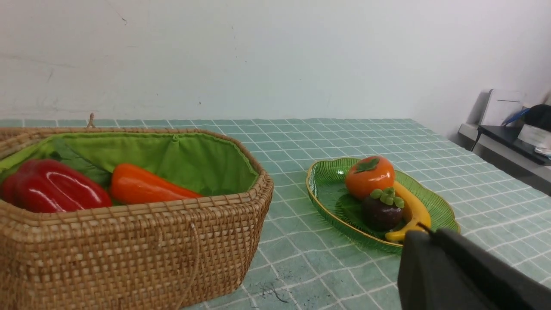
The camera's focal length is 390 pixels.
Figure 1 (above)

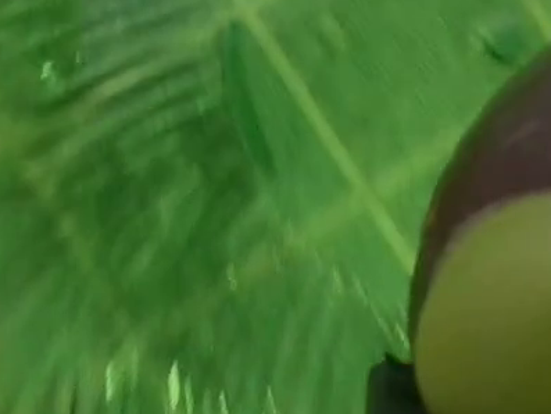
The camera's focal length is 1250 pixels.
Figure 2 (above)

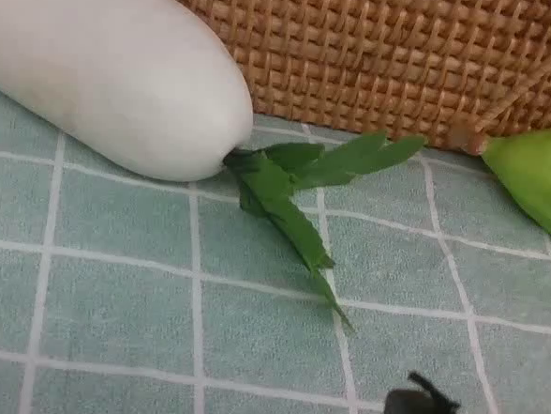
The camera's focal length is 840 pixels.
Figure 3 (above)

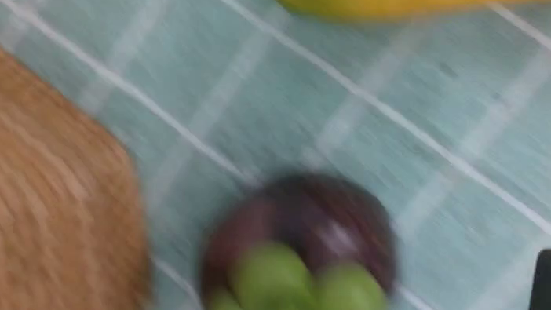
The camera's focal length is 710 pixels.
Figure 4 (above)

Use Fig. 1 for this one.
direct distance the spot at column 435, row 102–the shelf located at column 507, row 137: 12.3 inches
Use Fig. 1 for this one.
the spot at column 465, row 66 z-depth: 50.5 inches
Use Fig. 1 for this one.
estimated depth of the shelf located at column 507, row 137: 54.2 inches
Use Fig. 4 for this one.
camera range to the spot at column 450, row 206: 9.3 inches
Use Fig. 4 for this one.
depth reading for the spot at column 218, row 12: 9.8 inches
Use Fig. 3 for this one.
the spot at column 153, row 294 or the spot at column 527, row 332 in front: the spot at column 153, row 294
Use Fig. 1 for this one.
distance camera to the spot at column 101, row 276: 12.7 inches
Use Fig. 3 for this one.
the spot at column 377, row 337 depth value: 11.7 inches
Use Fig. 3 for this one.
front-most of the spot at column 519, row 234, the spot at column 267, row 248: the spot at column 267, row 248
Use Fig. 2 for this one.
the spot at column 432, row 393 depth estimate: 3.9 inches
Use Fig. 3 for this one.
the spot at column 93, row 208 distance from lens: 11.5 inches
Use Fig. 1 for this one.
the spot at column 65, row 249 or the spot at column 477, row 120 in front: the spot at column 65, row 249
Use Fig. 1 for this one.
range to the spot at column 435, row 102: 51.4 inches
